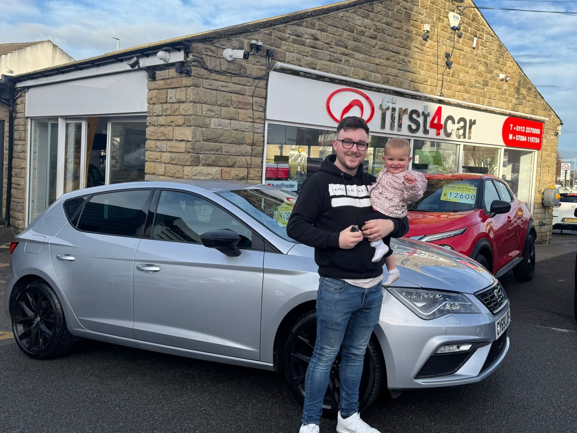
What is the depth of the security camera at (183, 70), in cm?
785.5
